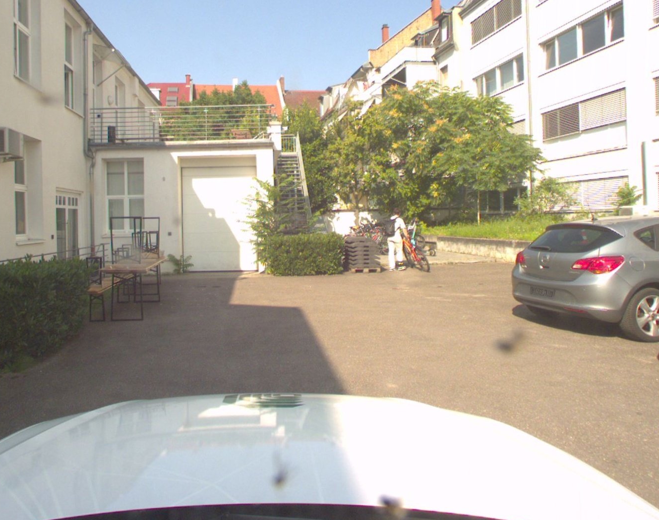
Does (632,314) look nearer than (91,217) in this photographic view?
Yes

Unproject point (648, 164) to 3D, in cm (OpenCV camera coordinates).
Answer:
(1036, -322, 1756)

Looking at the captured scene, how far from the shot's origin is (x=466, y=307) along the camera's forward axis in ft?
27.8

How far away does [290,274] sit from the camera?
13.1 metres

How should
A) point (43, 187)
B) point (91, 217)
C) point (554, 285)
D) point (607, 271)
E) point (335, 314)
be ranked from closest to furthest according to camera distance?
point (607, 271)
point (554, 285)
point (335, 314)
point (43, 187)
point (91, 217)

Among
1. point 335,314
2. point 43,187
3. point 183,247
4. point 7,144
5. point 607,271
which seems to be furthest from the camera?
point 183,247

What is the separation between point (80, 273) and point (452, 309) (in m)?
5.78

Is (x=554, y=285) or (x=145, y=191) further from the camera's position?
(x=145, y=191)

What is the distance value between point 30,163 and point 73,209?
3202mm

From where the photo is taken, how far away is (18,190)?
33.1 feet

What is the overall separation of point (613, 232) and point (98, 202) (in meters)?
13.0

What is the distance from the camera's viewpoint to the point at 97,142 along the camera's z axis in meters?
13.8

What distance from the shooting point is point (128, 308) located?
7954mm

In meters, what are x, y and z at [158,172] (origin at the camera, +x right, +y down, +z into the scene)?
(-5.35, -2.66, 14.11)

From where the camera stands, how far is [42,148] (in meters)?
10.6

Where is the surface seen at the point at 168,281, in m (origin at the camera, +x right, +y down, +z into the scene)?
(-4.00, 0.54, 11.48)

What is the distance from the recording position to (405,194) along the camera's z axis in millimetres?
22878

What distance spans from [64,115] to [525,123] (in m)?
19.9

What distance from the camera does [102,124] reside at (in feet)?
51.1

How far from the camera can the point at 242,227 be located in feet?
50.4

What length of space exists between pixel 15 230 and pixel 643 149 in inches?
760

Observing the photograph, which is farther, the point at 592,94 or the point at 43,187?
the point at 592,94

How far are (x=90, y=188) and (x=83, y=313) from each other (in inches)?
367
